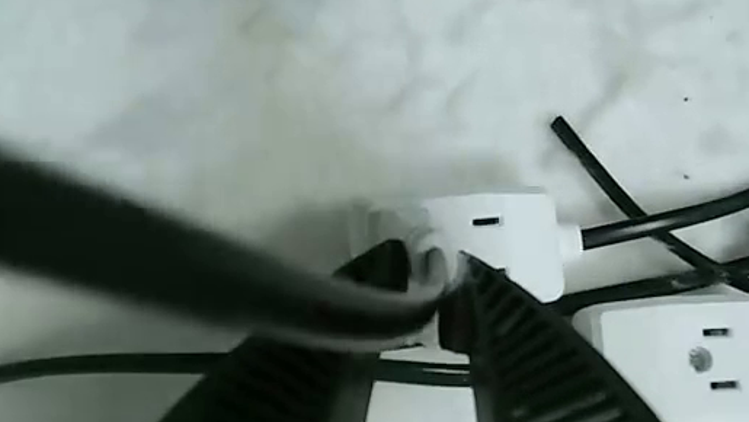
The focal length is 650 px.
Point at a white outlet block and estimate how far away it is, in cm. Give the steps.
Position in the image: (703, 355)
Endpoints: (677, 297), (690, 419)
Size in pixels = √((690 − 677)² + (419 − 297)²) = 123 px
Actual size ≈ 2.6 cm
Depth = focal length × actual size / size in pixels = 650 × 2.6 / 123 = 13.7 cm
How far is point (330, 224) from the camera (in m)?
0.16
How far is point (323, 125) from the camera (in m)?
0.17
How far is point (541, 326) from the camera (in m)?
0.11
